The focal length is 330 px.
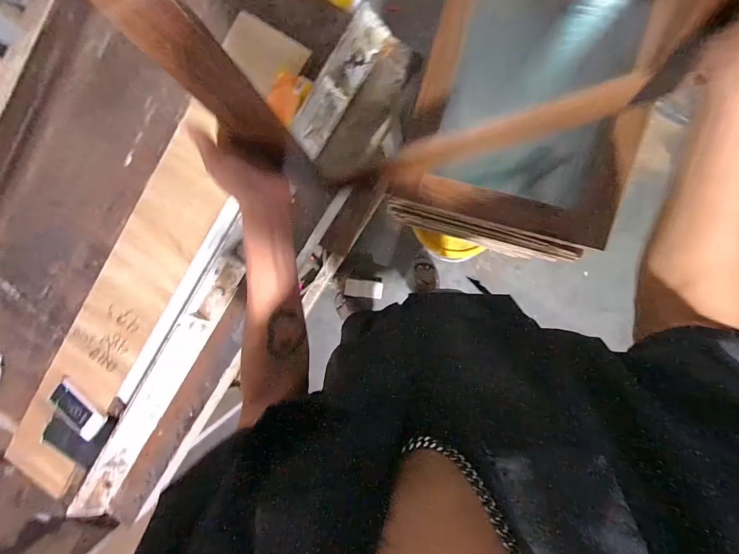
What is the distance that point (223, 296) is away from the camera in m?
0.745

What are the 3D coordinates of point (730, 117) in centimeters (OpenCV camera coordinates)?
(29.8, -13.2, 27.7)

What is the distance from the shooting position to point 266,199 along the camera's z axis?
14.78 inches

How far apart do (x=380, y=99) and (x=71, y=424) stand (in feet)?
3.334

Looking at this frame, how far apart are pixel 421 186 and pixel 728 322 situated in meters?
0.401

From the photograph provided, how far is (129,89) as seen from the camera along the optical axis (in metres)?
0.751

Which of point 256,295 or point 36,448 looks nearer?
point 256,295

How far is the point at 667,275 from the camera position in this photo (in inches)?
12.78

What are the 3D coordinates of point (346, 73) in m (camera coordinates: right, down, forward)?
(-0.046, -0.409, 0.673)

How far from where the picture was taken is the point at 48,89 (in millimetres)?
734

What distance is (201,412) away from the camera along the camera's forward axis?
773 mm

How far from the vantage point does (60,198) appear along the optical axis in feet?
2.593

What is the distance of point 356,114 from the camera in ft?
2.290

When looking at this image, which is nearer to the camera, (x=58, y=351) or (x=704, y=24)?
(x=704, y=24)

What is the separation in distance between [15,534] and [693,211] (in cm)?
266.2

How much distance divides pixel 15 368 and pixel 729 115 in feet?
4.361

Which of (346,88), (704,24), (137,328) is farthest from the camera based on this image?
(137,328)

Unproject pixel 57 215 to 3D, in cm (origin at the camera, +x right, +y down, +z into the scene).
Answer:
(-74.6, -14.6, 80.0)

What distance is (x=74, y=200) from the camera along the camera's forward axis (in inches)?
31.24

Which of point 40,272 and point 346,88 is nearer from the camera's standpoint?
point 346,88

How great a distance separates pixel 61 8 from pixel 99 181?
345mm

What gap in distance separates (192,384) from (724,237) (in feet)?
2.948

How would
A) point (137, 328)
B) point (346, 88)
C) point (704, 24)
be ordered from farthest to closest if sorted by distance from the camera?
point (137, 328) → point (346, 88) → point (704, 24)
